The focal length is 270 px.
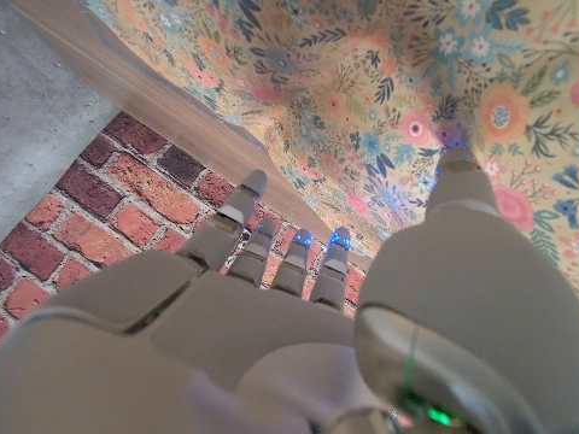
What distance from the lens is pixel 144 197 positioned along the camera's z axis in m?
0.566

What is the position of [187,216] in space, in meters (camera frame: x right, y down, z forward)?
(-0.207, 0.000, 0.566)

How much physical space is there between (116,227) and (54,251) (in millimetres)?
110

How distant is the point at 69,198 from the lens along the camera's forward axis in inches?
21.64

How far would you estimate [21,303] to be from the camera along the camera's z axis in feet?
1.676

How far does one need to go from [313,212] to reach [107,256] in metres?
0.405

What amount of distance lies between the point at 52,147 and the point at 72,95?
112 millimetres

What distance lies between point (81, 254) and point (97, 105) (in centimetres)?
31.7

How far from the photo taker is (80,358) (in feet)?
0.175

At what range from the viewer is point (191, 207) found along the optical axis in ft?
1.874

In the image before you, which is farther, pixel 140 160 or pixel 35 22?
pixel 140 160

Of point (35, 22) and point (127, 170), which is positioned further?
point (127, 170)

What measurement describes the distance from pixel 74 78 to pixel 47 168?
7.43 inches

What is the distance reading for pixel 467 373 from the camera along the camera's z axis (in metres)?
0.039

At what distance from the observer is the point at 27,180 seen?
598 mm

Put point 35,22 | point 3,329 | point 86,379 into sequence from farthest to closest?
point 3,329
point 35,22
point 86,379

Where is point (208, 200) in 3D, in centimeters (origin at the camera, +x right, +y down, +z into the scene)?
(-16.9, -3.1, 57.8)

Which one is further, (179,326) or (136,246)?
(136,246)

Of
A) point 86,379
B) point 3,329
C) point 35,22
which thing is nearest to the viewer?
point 86,379

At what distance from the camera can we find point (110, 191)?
56.1cm

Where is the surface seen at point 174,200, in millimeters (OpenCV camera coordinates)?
(-235, -30, 571)

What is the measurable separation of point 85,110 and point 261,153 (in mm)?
517

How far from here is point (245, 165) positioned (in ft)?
1.410
